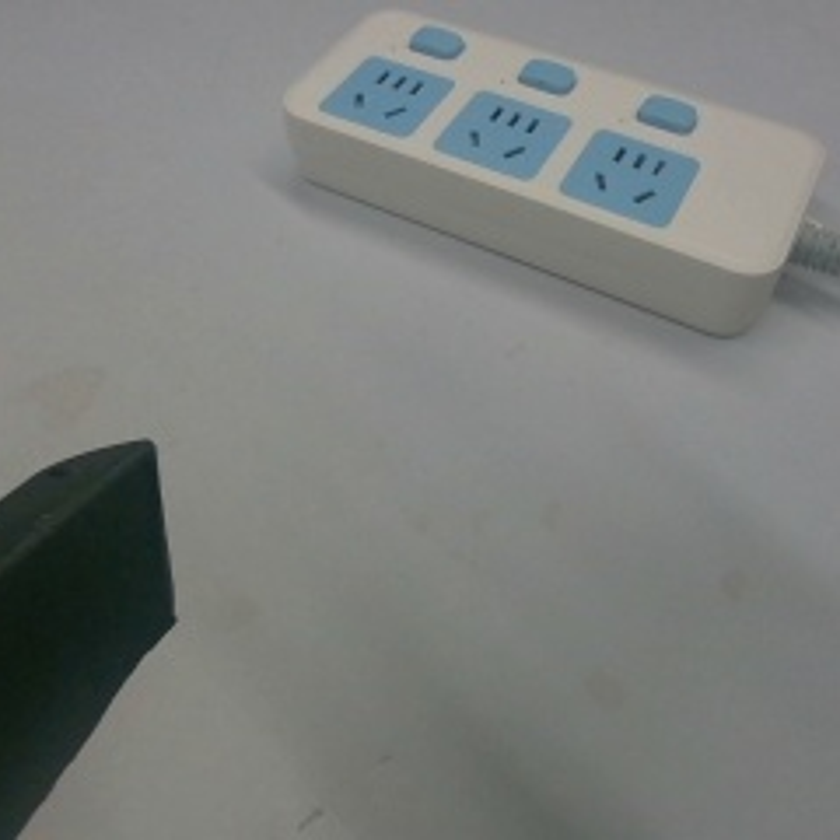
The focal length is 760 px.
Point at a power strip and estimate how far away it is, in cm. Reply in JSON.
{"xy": [624, 183], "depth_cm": 22.5}
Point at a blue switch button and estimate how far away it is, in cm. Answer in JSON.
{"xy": [666, 113], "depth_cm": 23.9}
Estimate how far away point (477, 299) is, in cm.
23.8
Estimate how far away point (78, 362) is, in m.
0.223
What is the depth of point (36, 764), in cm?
6.9
